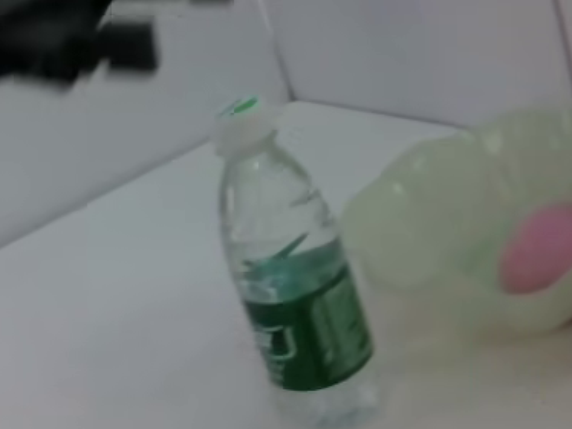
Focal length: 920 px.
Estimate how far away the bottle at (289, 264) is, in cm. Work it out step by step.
Actual span ≈ 5.8 cm
Edge pixels: (235, 282), (342, 248)
Span in the image = sqrt((342 - 235)^2 + (282 - 248)^2) = 112 px
Depth = focal length * actual span / span in the image = 920 * 5.8 / 112 = 47.6 cm
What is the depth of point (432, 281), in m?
0.50
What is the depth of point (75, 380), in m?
0.63
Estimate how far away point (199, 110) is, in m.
1.00
